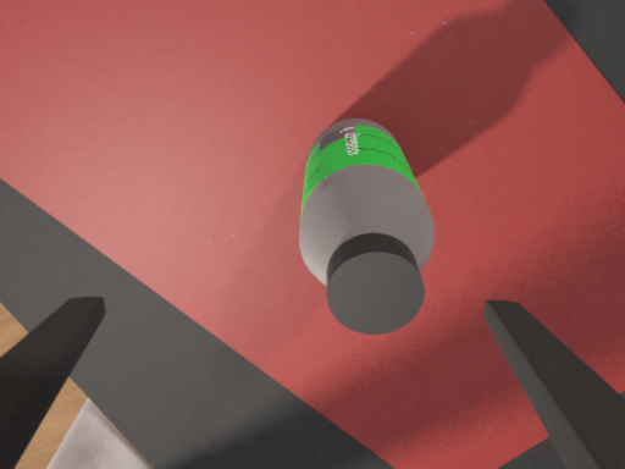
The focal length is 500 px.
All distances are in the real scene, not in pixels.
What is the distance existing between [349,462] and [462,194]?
216 millimetres

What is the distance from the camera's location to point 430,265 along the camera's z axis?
294mm

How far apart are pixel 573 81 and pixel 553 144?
0.105 feet

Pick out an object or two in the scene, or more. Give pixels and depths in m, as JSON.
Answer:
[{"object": "bottle", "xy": [365, 227], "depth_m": 0.164}]

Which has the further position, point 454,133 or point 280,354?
point 280,354

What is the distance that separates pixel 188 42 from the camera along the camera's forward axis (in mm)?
244

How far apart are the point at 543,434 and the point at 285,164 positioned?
10.24 inches

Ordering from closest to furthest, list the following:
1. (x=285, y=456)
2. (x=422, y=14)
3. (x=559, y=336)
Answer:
(x=422, y=14) → (x=559, y=336) → (x=285, y=456)

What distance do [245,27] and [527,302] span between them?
0.728 ft

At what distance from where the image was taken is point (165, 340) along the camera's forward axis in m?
0.32

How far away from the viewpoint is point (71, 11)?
9.41 inches

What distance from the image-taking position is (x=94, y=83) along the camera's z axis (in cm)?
25.3

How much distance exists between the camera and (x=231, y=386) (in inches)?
13.34

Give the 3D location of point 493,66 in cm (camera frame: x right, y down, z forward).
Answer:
(8.8, -8.2, 24.5)

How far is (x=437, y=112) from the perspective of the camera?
0.26 meters

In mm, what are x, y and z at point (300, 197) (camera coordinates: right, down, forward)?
(-6, -20, 277)

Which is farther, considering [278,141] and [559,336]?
[559,336]

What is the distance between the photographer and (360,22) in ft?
0.78
